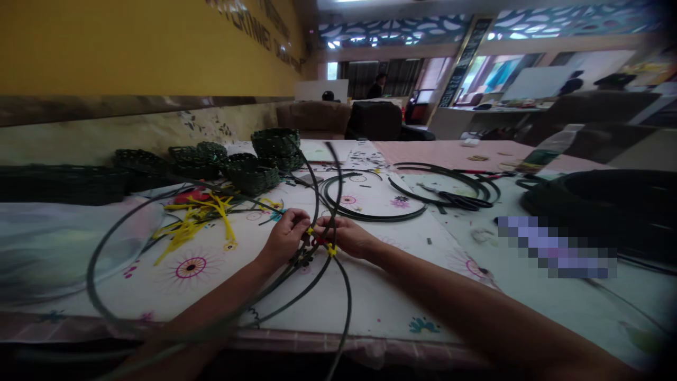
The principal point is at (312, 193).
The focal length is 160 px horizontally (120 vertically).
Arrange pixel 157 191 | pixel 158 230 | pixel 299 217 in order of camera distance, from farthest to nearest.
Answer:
pixel 157 191 > pixel 158 230 > pixel 299 217

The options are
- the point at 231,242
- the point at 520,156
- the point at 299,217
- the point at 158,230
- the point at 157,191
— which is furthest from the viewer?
the point at 520,156

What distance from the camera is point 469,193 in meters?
0.534

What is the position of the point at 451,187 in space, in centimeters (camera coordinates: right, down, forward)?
(48.3, -2.7, 57.2)

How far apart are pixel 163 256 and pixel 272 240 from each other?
27.5cm

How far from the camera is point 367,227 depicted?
0.399m

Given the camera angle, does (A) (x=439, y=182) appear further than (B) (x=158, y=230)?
Yes

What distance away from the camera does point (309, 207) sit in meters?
0.491

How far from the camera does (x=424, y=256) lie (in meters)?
0.325

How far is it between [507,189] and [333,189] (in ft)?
1.907

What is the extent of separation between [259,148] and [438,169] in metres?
0.741

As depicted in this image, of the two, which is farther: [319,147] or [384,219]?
[319,147]

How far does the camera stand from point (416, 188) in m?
0.570

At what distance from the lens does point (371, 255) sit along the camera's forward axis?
0.269 metres

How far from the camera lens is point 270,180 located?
0.538 m

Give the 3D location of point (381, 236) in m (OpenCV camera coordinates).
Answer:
(0.156, 0.129, 0.374)

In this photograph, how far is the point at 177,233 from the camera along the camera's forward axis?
406mm

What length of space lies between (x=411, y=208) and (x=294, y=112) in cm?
162.2

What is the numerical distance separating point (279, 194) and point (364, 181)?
31.7 centimetres

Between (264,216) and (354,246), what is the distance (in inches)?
10.61

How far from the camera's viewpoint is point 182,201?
1.734 feet

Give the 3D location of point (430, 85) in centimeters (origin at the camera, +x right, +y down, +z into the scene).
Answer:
(325.6, -394.9, 452.5)

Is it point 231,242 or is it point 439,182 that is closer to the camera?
point 231,242
